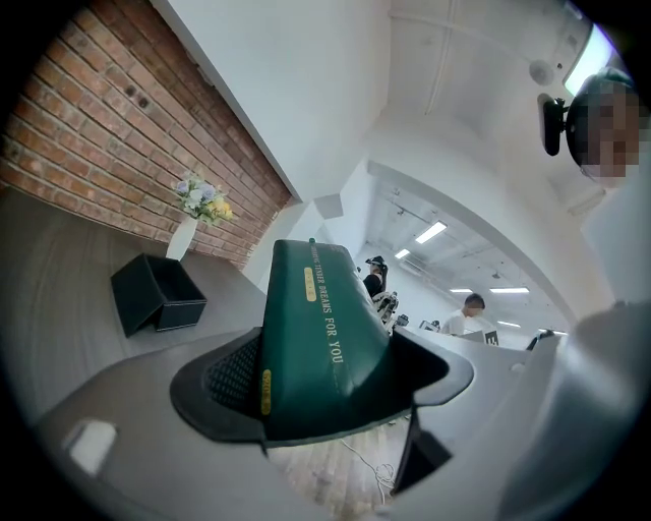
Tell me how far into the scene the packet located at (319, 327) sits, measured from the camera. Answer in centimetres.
9.0 cm
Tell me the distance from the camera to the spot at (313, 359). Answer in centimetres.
7.4 cm
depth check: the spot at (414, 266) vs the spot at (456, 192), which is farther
the spot at (414, 266)
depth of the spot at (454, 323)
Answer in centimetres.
122.0 cm
